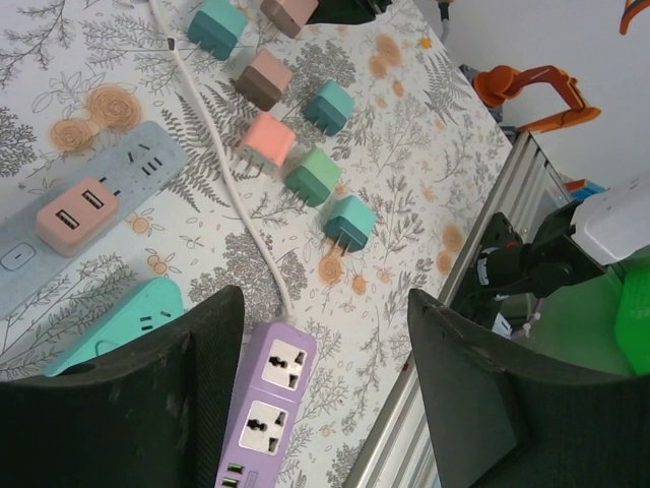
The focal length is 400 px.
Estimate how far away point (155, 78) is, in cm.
34.6
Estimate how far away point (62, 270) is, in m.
0.280
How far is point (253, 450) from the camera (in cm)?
29.8
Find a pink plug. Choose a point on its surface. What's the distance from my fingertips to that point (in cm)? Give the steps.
Where the fingertips would meet: at (324, 295), depth ≈ 14.9 cm
Pink plug: at (80, 216), depth ≈ 22.9 cm
Forward = object depth - fingertip depth = 22.9 - 14.9 = 8.0 cm
Right of the fingertips ≈ -14.1 cm
Down from the fingertips ≈ -3.5 cm
Straight-line distance = sqrt(forward^2 + right^2 + down^2) = sqrt(8.0^2 + (-14.1)^2 + (-3.5)^2) = 16.6 cm
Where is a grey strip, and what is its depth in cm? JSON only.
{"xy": [153, 164], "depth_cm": 30.4}
